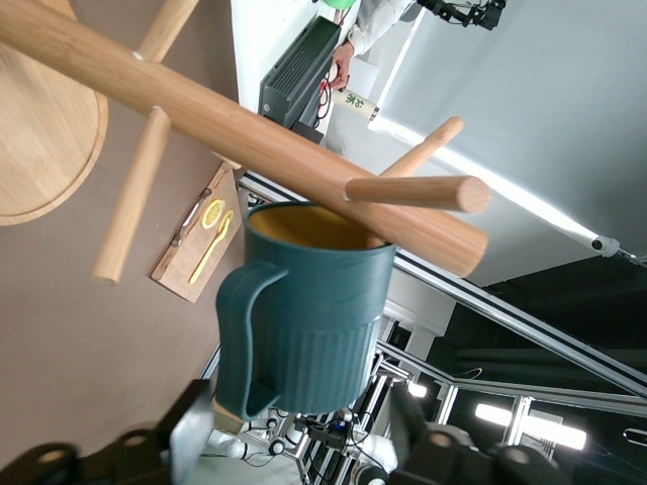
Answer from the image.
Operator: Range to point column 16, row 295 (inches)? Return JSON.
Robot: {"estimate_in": 14.0}
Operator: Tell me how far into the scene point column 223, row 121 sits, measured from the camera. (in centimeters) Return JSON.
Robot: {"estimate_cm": 16.9}
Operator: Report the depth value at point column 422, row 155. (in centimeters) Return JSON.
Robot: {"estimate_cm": 20.4}
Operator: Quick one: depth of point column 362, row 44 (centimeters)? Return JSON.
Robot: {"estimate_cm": 129.0}
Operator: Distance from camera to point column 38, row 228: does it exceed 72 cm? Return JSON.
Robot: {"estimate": false}
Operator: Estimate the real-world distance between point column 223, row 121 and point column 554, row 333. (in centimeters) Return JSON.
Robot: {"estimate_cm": 93.1}
